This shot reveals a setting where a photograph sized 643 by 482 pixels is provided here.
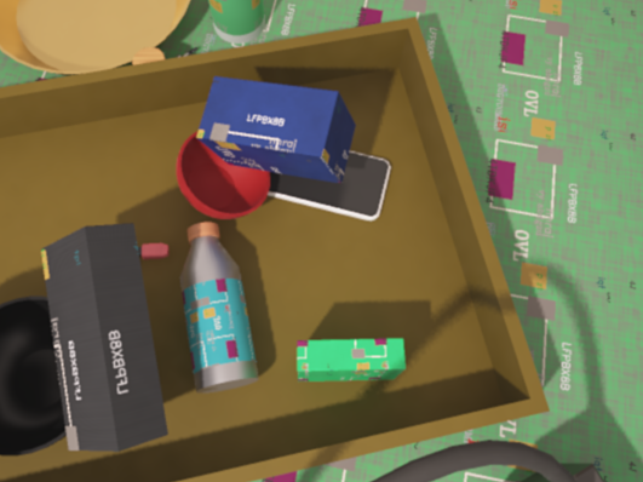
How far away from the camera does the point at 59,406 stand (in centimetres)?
59.1

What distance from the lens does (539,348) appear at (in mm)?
628

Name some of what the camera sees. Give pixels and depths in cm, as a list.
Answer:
- box [103,339]: 47.8 cm

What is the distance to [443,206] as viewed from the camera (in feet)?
2.174

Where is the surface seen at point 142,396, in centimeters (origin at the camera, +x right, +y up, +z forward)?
(-13.5, -11.6, 49.1)

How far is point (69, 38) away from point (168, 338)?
0.370 m

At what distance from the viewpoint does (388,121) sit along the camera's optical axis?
698 millimetres

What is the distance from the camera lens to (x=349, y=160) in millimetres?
673

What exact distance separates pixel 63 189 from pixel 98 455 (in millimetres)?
265

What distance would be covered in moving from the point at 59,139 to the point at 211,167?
0.173 meters

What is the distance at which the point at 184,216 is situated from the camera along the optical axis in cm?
65.7

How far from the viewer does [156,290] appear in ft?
2.073

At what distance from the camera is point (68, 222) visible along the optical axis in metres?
0.651

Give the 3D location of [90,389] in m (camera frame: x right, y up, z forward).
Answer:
(-0.176, -0.112, 0.495)
